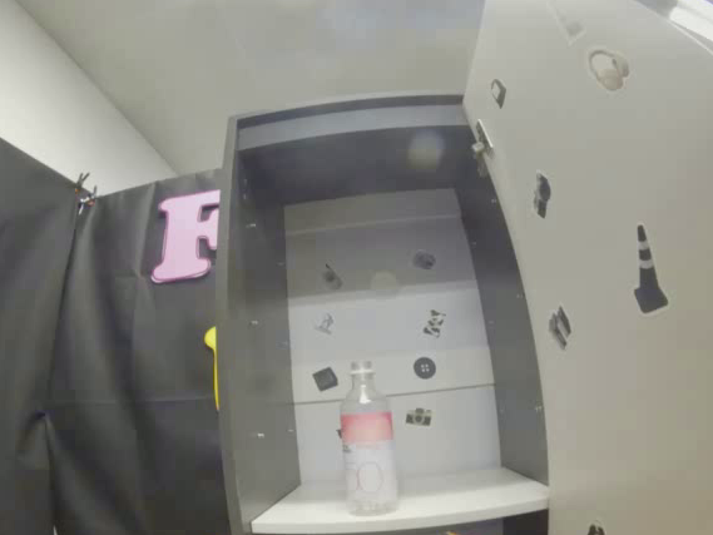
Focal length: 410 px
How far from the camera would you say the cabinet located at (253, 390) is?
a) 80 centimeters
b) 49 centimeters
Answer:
b)
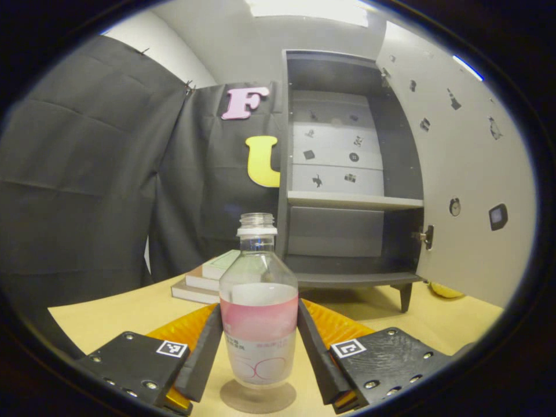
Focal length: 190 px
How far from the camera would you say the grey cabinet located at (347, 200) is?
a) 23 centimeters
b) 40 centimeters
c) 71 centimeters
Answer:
b)
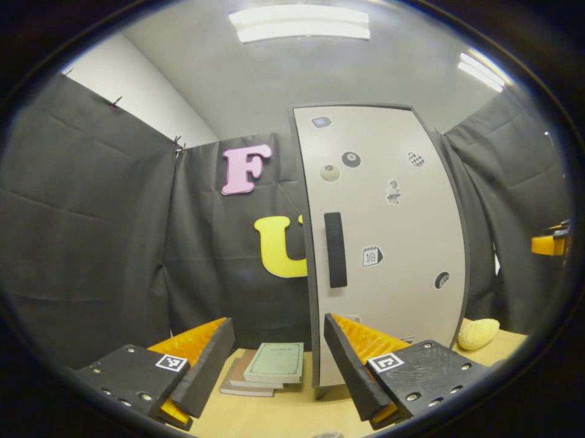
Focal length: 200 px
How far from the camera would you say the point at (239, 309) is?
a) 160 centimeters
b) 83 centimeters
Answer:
b)
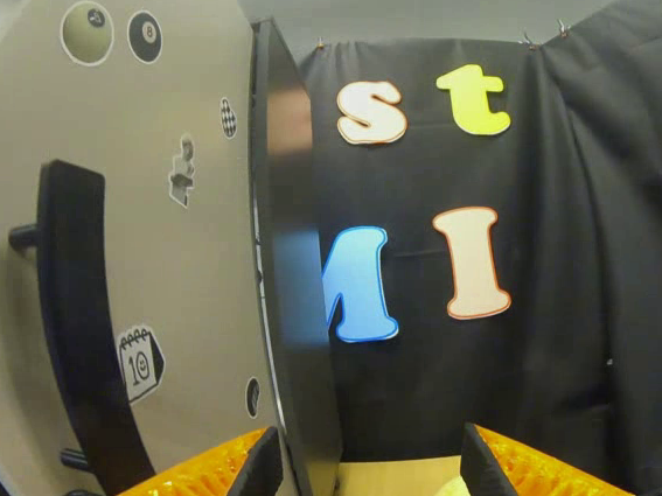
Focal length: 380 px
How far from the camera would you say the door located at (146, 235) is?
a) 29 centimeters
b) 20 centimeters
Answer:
b)
